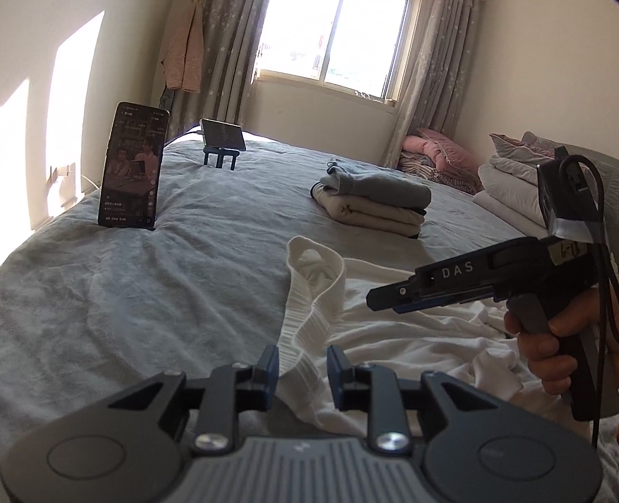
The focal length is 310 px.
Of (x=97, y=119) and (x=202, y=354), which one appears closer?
(x=202, y=354)

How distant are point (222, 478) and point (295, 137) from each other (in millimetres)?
2684

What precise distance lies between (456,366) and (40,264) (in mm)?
365

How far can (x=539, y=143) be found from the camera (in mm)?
1643

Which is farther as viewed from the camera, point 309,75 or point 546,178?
point 309,75

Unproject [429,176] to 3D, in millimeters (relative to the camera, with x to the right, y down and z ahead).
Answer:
(928, -598, 2236)

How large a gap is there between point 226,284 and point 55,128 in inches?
51.79

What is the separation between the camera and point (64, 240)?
9.82 inches

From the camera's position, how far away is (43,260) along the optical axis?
0.21 metres

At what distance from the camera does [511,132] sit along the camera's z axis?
2002 mm

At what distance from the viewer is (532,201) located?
1.16 metres

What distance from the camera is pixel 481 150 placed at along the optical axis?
2344mm

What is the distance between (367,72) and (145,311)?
299.8cm

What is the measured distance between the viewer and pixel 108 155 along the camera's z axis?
31.3 centimetres

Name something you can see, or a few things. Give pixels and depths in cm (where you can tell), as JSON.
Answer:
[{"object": "upright phone", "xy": [130, 166], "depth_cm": 33.4}, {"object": "white garment", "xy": [388, 338]}]

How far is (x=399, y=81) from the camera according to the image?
8.210 feet

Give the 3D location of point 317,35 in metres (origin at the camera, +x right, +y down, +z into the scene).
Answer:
(0.087, -1.932, 2.265)

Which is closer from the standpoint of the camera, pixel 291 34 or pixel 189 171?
pixel 189 171
